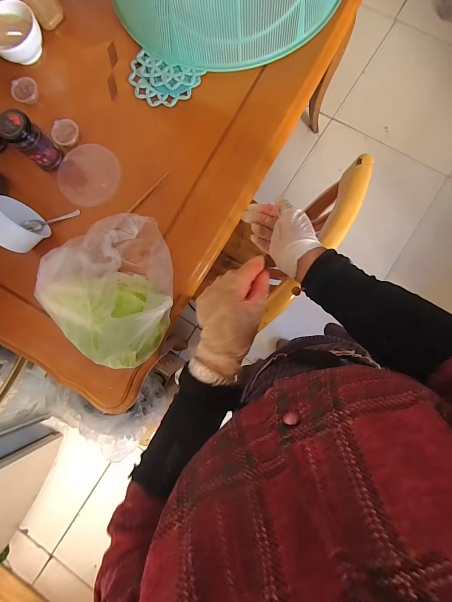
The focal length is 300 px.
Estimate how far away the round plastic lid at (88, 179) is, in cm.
68.2
